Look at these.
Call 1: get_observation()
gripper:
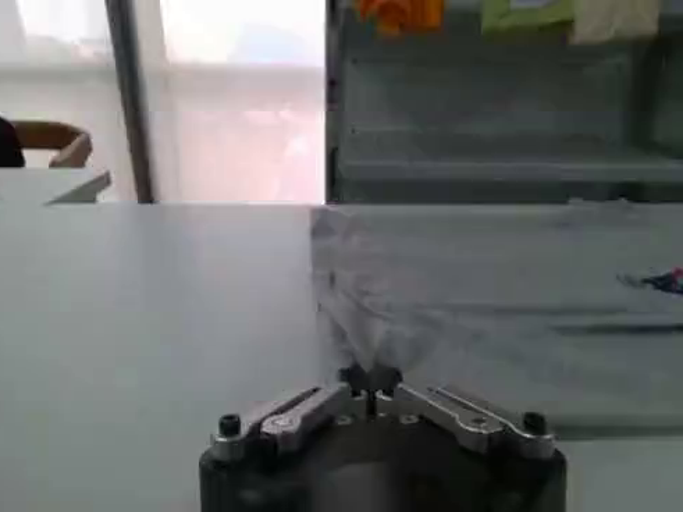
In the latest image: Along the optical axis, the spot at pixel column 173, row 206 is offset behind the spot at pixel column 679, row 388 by twelve inches.
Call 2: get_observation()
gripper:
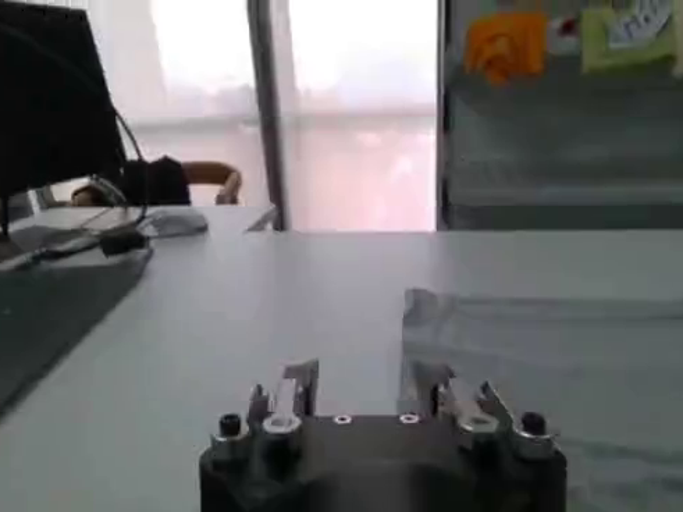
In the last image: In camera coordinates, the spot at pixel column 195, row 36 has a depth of seventy-three inches.
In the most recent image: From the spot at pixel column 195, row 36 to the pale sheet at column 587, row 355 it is seventy-six inches.
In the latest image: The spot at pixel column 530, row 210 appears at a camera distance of sixty-one inches.
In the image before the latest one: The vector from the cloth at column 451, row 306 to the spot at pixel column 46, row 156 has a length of seventy-one inches.
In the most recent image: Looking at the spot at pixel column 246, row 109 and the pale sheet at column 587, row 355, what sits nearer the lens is the pale sheet at column 587, row 355.
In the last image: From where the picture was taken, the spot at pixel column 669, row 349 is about sixteen inches away.
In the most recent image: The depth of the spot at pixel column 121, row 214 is thirty-nine inches.
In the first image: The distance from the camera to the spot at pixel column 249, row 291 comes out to fourteen inches.
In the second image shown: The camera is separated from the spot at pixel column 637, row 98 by fifty-five inches.
